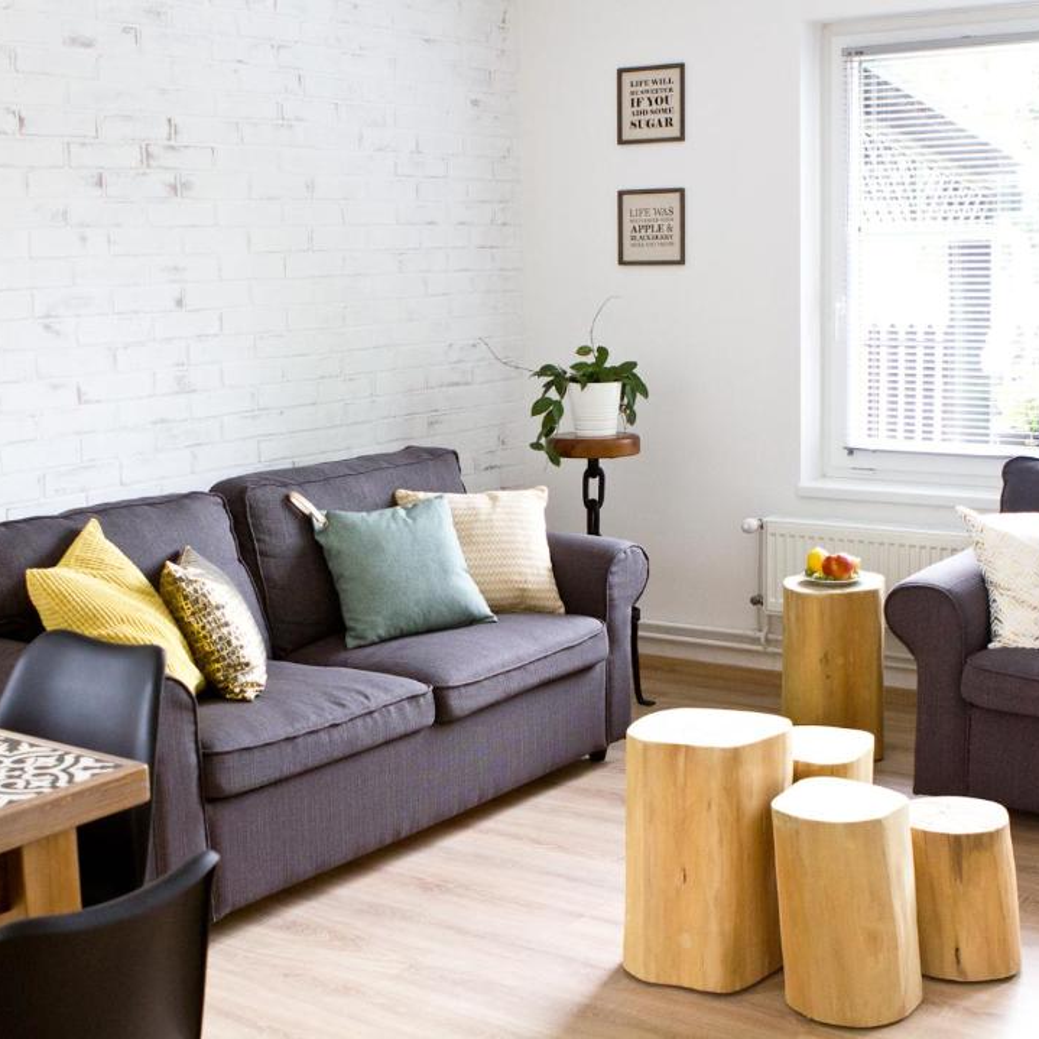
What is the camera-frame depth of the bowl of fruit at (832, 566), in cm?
479.3
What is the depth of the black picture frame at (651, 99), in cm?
573.8
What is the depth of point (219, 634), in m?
3.906
